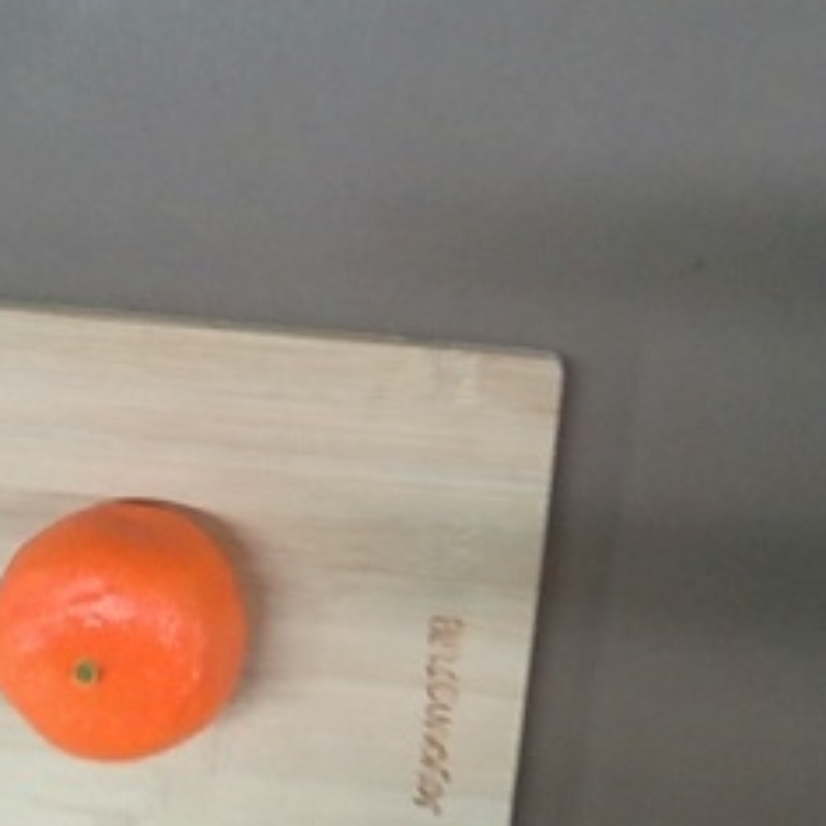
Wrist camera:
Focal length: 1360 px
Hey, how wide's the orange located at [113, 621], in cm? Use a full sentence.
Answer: To grasp the orange located at [113, 621], the gripper must open about 7.5 centimetres.
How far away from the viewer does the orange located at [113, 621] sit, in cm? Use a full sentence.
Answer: The orange located at [113, 621] lies at roughly 37.8 centimetres from the camera.
